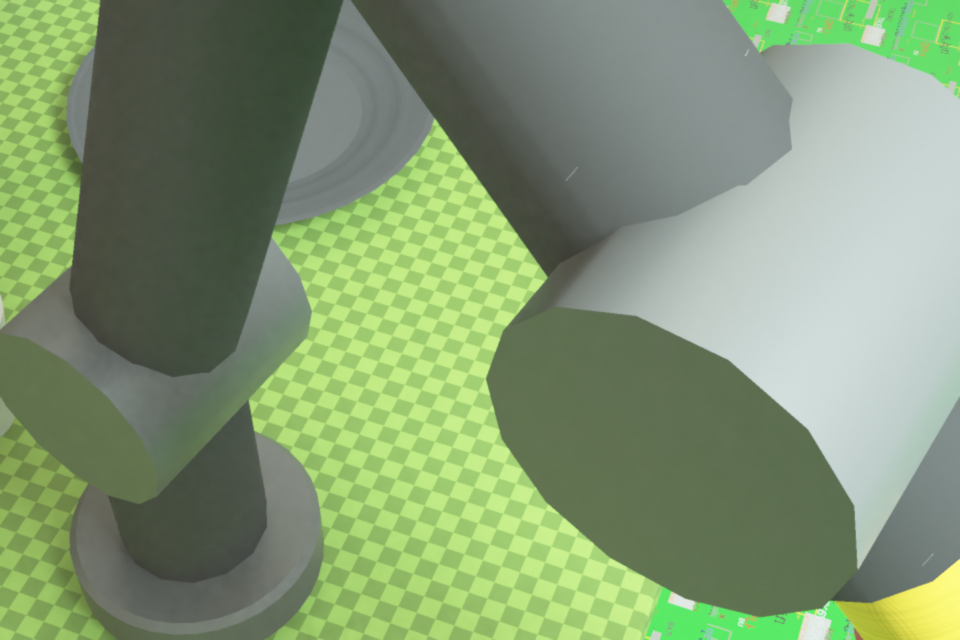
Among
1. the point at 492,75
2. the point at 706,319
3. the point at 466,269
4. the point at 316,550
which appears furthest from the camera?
the point at 466,269

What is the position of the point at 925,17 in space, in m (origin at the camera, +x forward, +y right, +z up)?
(2.501, 0.696, 0.473)

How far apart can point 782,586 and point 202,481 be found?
418mm

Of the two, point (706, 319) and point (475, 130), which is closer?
point (706, 319)

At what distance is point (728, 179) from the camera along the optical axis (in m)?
0.366

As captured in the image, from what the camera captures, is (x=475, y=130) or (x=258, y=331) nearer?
(x=475, y=130)

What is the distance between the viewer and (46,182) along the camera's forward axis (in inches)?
40.73

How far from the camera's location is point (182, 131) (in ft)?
1.701

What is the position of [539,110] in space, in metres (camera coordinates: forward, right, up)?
(0.372, 0.014, 0.049)

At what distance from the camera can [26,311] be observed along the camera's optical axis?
67.5 cm

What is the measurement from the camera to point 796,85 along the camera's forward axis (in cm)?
39.2

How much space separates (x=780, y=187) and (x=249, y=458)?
1.489 ft

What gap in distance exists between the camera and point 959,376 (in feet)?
1.255

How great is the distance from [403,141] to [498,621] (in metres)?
0.346

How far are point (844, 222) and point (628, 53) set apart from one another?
62mm

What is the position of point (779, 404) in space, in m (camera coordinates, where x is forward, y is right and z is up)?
(0.333, 0.062, -0.018)

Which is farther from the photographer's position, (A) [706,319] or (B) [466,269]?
(B) [466,269]

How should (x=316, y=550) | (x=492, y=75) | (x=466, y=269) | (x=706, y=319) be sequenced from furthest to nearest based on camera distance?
(x=466, y=269) > (x=316, y=550) > (x=492, y=75) > (x=706, y=319)

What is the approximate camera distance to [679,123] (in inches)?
14.42

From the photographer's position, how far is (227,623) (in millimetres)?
792

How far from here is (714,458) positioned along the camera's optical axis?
1.177 feet

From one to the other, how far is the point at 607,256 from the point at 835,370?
57mm

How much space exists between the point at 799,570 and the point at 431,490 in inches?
20.64
